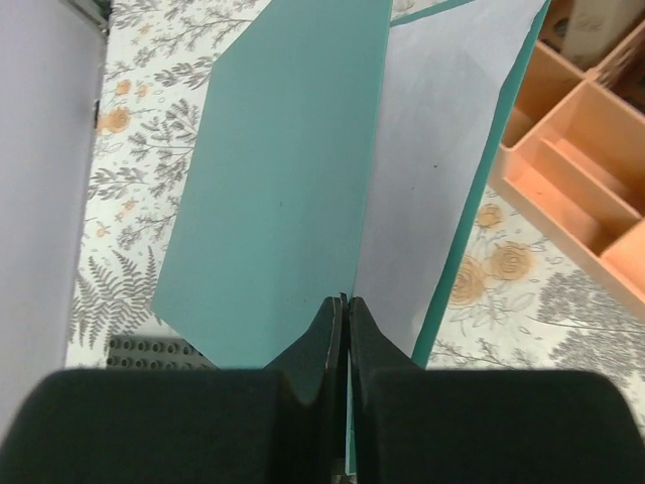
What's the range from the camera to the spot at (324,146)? 0.185 meters
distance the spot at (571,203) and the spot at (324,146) 0.213 meters
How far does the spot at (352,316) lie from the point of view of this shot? 0.120 meters
